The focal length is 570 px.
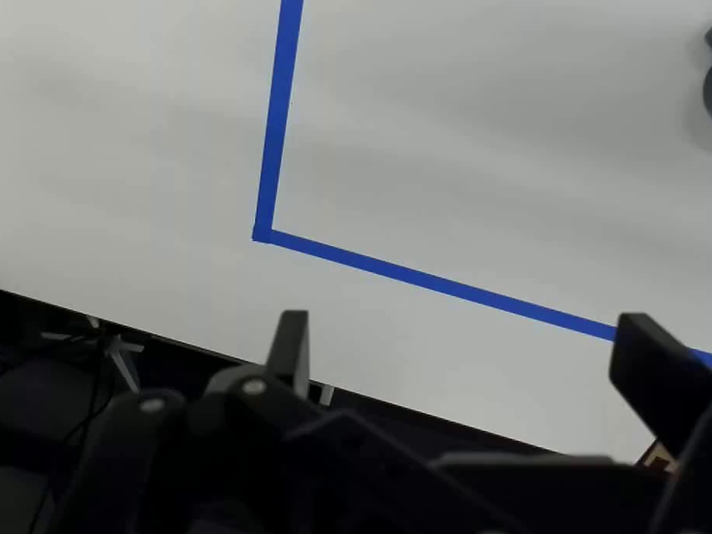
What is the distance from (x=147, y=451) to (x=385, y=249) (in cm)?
64.5

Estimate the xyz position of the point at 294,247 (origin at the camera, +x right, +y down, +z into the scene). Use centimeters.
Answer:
(-8.2, -2.6, 76.0)

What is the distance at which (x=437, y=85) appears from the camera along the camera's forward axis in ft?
1.979

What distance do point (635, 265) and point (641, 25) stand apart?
0.272m

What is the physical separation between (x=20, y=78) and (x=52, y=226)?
217 mm

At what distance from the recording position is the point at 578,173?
0.627 metres

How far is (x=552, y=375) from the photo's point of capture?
78.9 cm

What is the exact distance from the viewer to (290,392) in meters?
0.113

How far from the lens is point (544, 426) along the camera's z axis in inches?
33.25

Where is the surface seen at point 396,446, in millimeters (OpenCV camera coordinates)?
(7, 29, 91)

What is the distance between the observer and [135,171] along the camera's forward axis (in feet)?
2.437

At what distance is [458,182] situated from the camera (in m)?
0.660

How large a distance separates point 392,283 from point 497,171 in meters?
0.207

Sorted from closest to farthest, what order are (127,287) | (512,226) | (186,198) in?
(512,226), (186,198), (127,287)

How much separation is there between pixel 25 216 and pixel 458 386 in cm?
68.1

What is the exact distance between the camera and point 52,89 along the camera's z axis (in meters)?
0.699

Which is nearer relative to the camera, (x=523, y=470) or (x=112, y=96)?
(x=523, y=470)

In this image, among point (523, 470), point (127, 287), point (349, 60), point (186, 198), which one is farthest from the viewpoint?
point (127, 287)

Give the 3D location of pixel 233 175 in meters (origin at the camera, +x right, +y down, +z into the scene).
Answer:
(-0.156, -0.116, 0.716)

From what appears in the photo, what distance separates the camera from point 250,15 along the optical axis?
60.1cm

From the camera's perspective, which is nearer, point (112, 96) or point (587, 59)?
point (587, 59)

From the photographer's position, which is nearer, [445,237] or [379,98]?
[379,98]

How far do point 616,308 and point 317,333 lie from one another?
40.5cm
